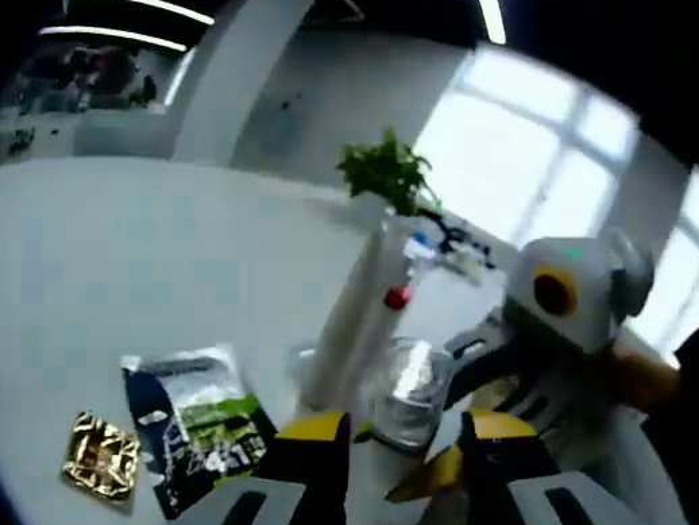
What's the camera depth reading for the point at (323, 56) in m? 2.54
How far do you reckon the point at (605, 350) is from the point at (491, 200) in m? 2.20
Quick one: depth of the point at (605, 350) in m? 0.11
How far off is the point at (257, 84) from whoever took this picture in m? 2.31
Find the depth of the point at (464, 230). Give it in m. 1.52
